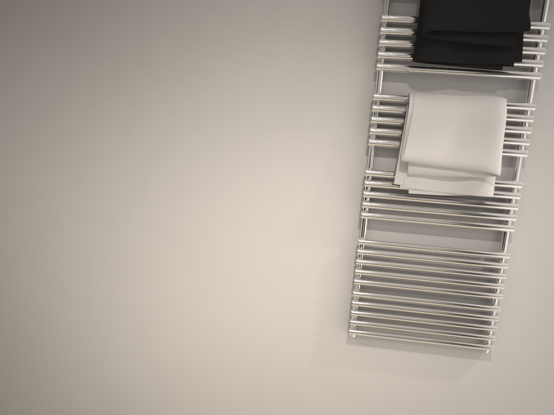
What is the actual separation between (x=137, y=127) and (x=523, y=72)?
3.98 ft

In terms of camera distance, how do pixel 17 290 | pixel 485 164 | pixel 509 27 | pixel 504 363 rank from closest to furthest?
1. pixel 509 27
2. pixel 485 164
3. pixel 504 363
4. pixel 17 290

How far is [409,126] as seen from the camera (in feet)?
4.65

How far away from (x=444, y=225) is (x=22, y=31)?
4.97 ft

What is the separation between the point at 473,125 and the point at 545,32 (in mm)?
347

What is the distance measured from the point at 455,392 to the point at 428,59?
44.6 inches

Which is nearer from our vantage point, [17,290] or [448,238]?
[448,238]

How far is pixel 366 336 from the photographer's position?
5.46ft

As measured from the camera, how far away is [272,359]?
5.66 ft

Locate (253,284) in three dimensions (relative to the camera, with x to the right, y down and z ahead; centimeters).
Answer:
(-8, 32, 167)

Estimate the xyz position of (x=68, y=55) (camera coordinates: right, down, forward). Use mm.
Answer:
(-691, -452, 1588)

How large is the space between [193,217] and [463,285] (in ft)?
3.02

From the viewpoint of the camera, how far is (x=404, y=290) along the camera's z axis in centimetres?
161

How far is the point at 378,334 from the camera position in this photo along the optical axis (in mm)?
1610

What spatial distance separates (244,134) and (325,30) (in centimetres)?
41

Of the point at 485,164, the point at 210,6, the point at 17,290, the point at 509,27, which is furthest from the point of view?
the point at 17,290

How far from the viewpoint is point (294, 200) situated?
160 centimetres

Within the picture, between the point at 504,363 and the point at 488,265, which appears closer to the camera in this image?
the point at 488,265

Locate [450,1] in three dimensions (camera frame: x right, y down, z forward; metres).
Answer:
(0.47, -0.51, 1.29)

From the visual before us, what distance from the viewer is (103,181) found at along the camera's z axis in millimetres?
1664

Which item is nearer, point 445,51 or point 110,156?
point 445,51

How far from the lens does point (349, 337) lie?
1.67m

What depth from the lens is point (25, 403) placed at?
1893 mm
